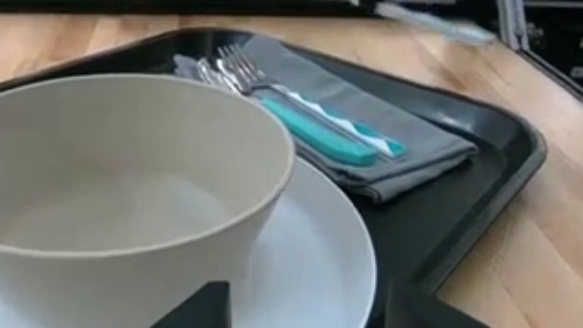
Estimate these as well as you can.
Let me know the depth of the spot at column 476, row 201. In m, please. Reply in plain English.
Roughly 0.381 m.

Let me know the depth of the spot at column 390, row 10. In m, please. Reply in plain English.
Roughly 0.748 m.

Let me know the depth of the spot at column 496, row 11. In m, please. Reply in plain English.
Roughly 0.769 m.

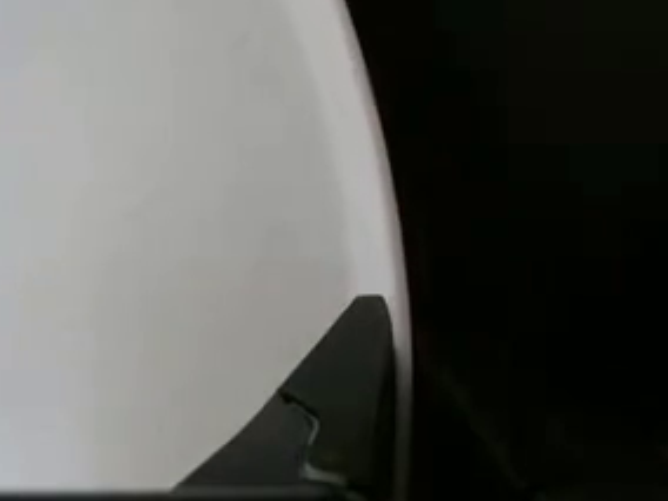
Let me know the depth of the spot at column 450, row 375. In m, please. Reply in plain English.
Roughly 0.081 m.

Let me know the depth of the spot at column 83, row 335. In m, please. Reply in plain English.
Roughly 0.160 m.

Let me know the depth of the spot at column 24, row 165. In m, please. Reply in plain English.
Roughly 0.166 m.

